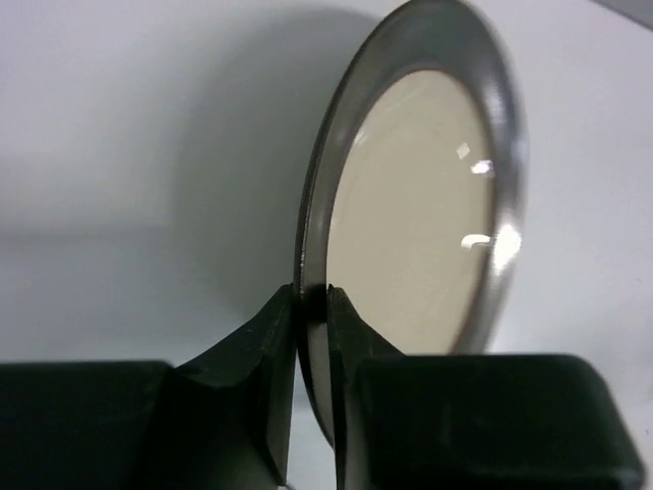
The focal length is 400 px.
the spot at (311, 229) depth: 5.0 inches
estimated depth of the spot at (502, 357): 1.4 inches
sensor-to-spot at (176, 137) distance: 6.7 inches
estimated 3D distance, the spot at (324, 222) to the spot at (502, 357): 3.9 inches
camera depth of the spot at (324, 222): 5.1 inches
